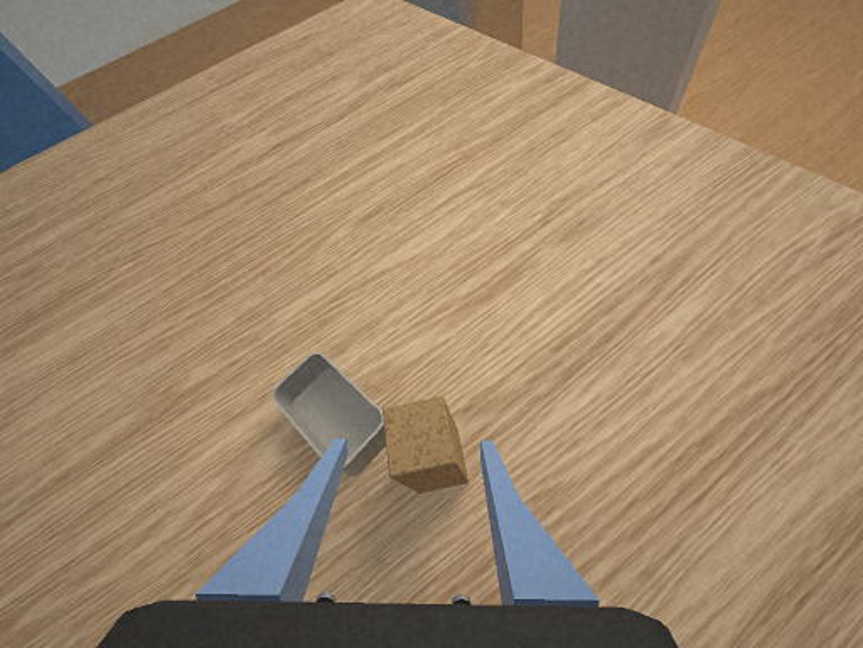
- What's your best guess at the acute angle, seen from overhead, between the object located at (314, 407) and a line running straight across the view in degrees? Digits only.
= 43
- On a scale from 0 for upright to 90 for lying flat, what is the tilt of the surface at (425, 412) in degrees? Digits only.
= 90
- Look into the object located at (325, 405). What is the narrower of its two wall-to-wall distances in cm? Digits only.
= 5
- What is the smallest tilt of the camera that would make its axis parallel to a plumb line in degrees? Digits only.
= 32
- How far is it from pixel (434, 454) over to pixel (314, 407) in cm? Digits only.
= 14
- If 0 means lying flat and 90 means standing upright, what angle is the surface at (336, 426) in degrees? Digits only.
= 0
